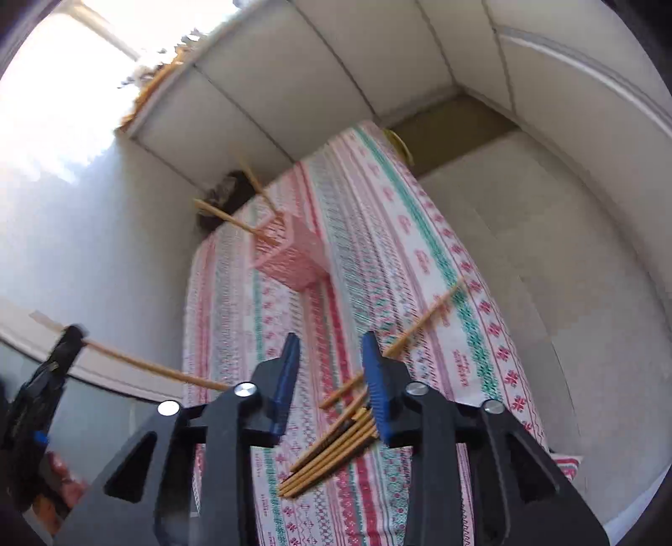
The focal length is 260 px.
[request] Give the range difference of the surface at (529, 171) relative to the holder located at (290, 251).
1) 130 mm 2) 70 mm 3) 448 mm 4) 241 mm
[reply] 4)
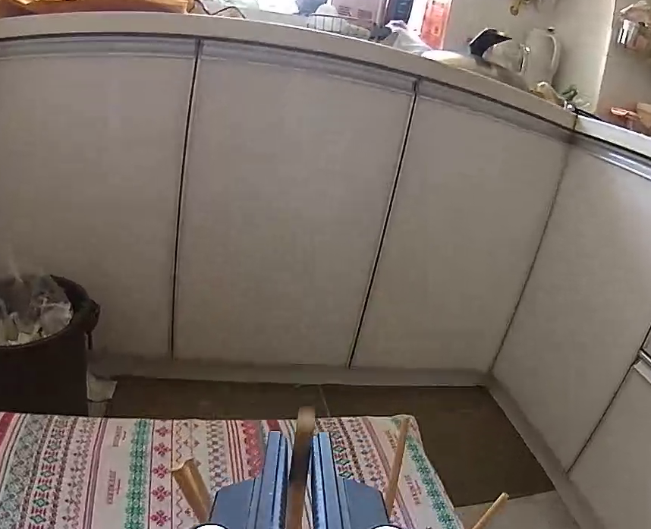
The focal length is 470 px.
[request] Give the range difference of the surface at (2, 365) relative to the patterned tablecloth located at (15, 521).
1) 565 mm 2) 270 mm
[reply] 2)
